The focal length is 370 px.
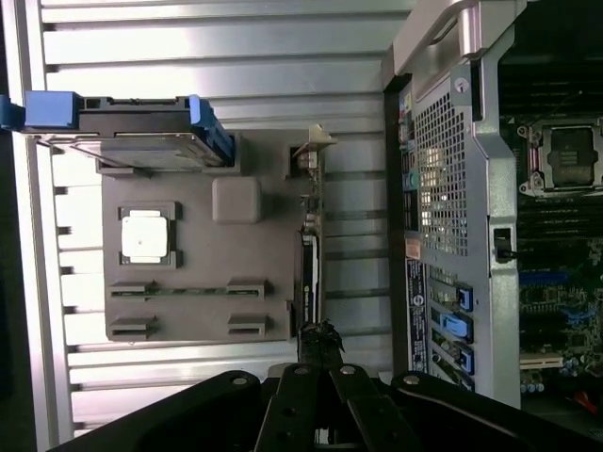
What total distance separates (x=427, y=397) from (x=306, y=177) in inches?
11.36

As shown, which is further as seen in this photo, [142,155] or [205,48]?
[205,48]

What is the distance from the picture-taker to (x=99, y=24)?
363mm

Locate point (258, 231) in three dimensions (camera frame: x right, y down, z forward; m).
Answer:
(-0.042, 0.001, 0.368)

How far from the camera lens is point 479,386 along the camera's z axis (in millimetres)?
227

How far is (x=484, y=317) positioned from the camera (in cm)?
21.7

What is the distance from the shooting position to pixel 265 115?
370 mm

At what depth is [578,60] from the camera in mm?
351

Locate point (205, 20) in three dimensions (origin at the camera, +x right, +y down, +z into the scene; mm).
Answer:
(-94, -208, 364)

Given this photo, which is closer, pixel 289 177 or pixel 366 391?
pixel 366 391

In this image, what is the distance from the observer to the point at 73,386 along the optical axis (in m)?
0.377

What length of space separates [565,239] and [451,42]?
240 millimetres

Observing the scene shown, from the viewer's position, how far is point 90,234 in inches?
14.53

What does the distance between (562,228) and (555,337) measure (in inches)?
4.29

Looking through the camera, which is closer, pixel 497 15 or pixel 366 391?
pixel 366 391

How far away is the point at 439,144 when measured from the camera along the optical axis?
0.271 m

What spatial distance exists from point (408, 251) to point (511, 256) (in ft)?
0.485
